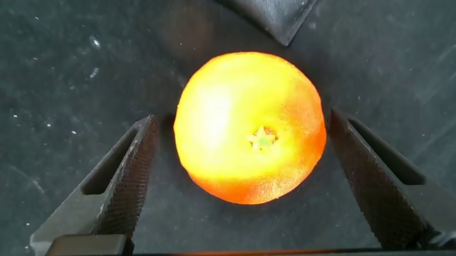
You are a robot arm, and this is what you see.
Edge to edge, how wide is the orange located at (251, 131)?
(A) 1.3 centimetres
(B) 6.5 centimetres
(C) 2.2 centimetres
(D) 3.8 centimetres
(B)
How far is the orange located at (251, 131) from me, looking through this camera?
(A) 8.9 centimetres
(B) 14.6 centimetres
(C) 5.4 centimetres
(A)
